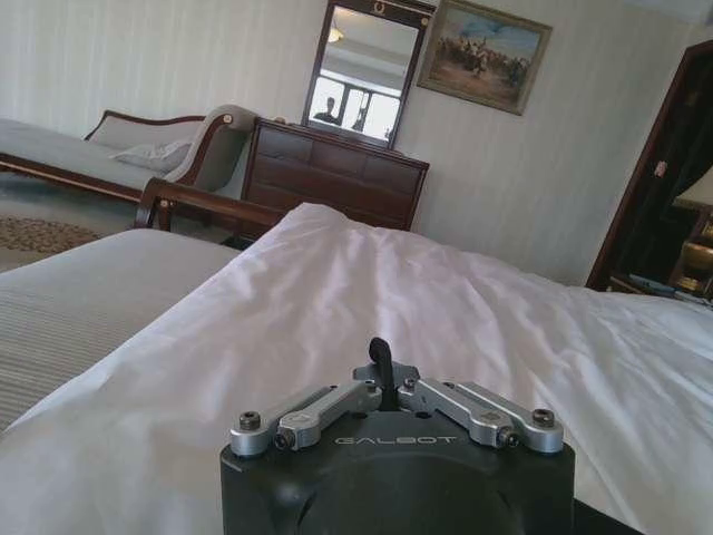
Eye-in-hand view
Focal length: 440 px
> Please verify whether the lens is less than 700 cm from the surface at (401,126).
yes
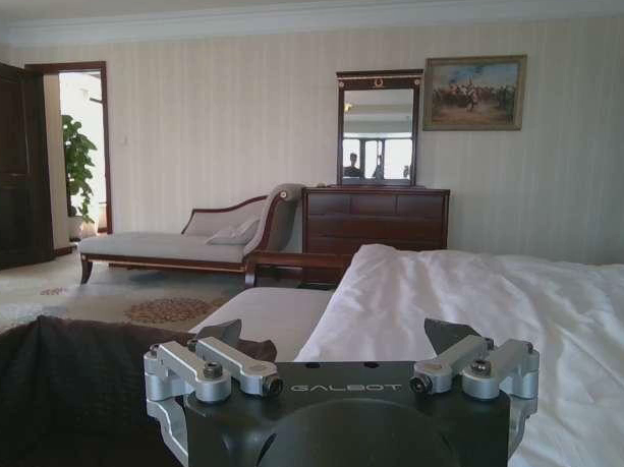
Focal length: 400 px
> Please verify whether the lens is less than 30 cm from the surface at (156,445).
no
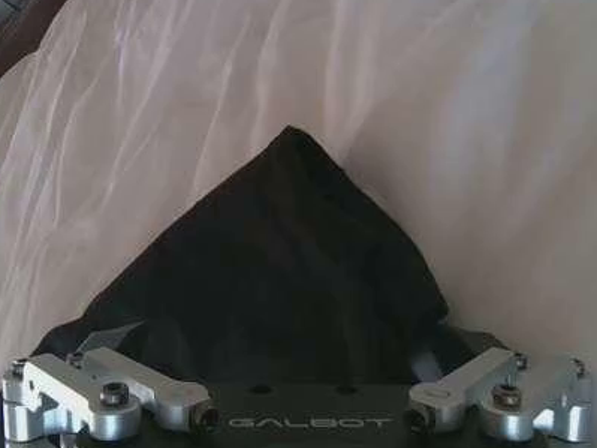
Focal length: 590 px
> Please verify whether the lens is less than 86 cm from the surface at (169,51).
yes
